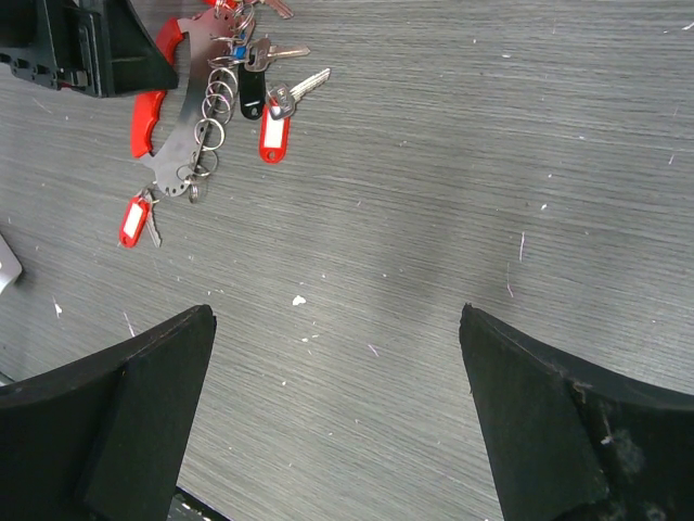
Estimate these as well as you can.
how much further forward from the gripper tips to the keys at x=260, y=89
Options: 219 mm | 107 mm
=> 219 mm
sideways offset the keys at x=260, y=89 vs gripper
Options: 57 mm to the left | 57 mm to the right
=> 57 mm to the left
